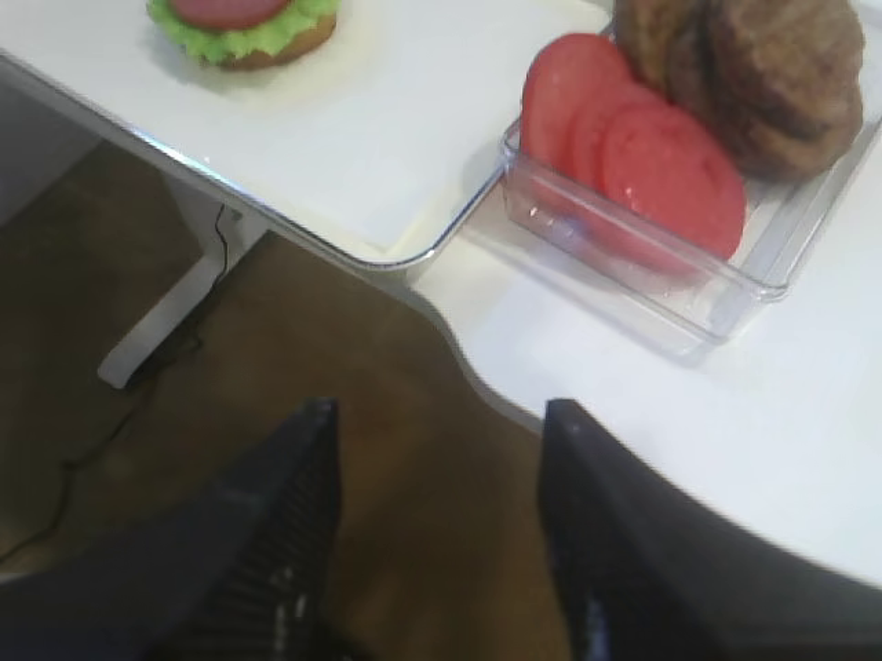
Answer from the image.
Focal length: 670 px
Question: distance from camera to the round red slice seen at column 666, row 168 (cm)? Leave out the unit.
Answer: 30.1

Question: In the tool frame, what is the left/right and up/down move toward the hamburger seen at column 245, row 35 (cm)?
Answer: 10.4 left, 7.1 up

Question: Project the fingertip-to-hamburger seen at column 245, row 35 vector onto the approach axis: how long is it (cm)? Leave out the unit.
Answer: 28.8

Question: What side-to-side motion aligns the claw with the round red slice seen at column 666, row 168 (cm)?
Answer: 10.0 right

